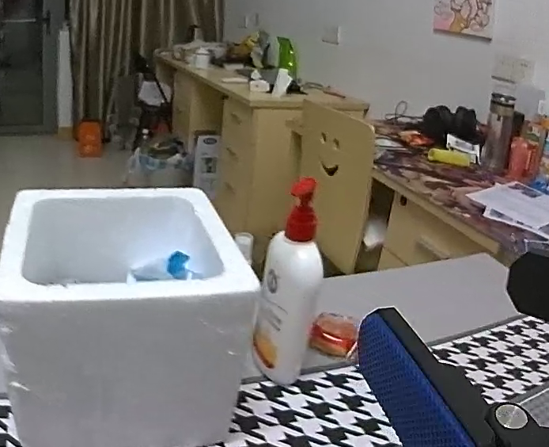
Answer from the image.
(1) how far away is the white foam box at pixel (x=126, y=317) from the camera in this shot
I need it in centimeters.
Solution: Its depth is about 28.7cm.
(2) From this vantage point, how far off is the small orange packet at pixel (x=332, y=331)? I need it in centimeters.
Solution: It's roughly 51.6cm from the lens.
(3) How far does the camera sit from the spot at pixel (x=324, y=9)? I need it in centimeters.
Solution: Approximately 231.5cm.
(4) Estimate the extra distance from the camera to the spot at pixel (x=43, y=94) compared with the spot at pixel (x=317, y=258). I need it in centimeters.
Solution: 302.8cm more distance.
